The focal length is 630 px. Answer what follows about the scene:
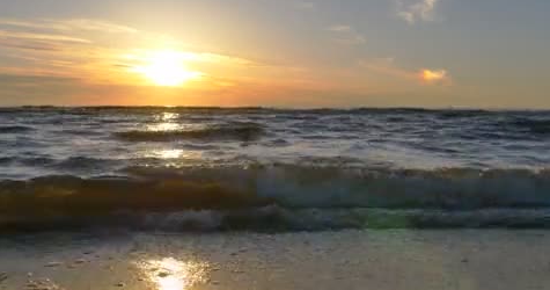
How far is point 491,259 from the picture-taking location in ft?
17.6

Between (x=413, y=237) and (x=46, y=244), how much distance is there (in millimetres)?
3567

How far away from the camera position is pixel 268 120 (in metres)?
22.8

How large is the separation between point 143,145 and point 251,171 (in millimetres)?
6065

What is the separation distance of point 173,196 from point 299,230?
207cm

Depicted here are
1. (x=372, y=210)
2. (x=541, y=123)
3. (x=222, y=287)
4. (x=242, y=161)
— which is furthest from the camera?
(x=541, y=123)

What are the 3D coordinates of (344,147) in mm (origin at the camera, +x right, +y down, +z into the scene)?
(1507, 63, 13596)

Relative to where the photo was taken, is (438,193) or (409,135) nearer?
(438,193)

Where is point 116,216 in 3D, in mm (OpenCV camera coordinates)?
(-1764, 793, 7032)

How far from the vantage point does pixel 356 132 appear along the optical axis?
1756cm

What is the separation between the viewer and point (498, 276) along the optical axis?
189 inches

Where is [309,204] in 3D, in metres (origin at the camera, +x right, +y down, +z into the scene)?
(0.44, 0.75, 7.87)

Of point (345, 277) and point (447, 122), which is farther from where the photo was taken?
point (447, 122)

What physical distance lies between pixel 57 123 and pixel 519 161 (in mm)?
13561

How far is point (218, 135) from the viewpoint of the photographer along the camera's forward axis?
1703 cm

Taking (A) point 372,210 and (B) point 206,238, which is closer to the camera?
(B) point 206,238

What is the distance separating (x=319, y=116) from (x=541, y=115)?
39.3ft

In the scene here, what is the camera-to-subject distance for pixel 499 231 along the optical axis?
21.6 feet

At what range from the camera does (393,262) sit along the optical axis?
5.21m

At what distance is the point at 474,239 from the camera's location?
616 cm

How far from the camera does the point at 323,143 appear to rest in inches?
574

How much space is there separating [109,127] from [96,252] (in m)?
13.7

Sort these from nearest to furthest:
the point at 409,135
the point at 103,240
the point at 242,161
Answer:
the point at 103,240 → the point at 242,161 → the point at 409,135
